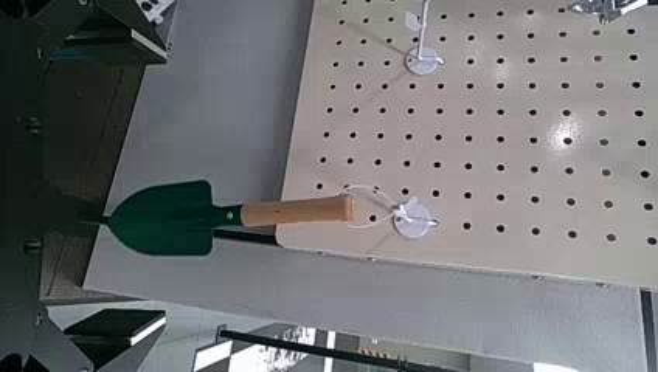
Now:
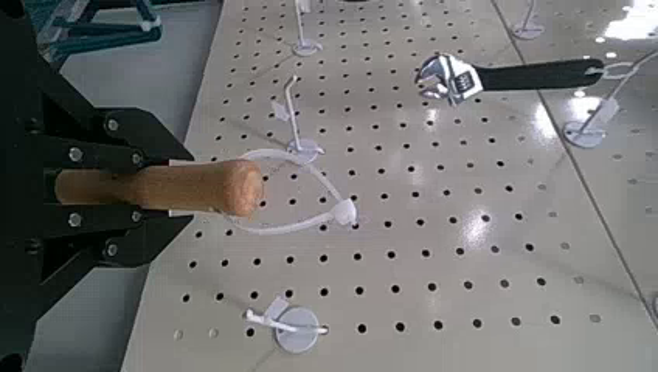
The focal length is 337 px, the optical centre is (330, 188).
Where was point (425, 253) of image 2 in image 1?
[534, 169]
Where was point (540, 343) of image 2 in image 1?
[631, 257]
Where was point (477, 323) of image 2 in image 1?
[572, 234]
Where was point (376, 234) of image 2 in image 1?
[488, 148]
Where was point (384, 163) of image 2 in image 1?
[504, 77]
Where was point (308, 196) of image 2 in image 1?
[425, 106]
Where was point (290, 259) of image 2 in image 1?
[407, 163]
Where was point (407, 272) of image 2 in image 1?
[513, 184]
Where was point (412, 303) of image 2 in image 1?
[514, 211]
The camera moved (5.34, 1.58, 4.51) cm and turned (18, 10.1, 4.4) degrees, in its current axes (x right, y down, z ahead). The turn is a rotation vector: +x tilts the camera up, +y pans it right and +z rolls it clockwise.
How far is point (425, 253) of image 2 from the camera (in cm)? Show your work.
Same point in image 1: (534, 169)
Lens distortion: small
With the camera's turn undone = (534, 169) rotated by (-18, -10.1, -4.4) degrees = (466, 261)
Shift in x = 466 - 425 = 41 px
Pixels from centre = 466 - 330 = 136 px
Depth = (focal length * move right - pixels from centre * move ahead) / shift = (337 * 5.34 - 136 * 4.51) / 41 = (1799.58 - 613.36) / 41 = 1186.22 / 41 = 28.9 cm
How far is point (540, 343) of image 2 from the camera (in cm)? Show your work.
Same point in image 1: (631, 257)
Lens distortion: small
With the camera's turn undone = (631, 257) rotated by (-18, -10.1, -4.4) degrees = (569, 339)
Shift in x = 569 - 540 = 29 px
Pixels from centre = 569 - 330 = 239 px
Depth = (focal length * move right - pixels from centre * move ahead) / shift = (337 * 5.34 - 239 * 4.51) / 29 = (1799.58 - 1077.89) / 29 = 721.69 / 29 = 24.9 cm
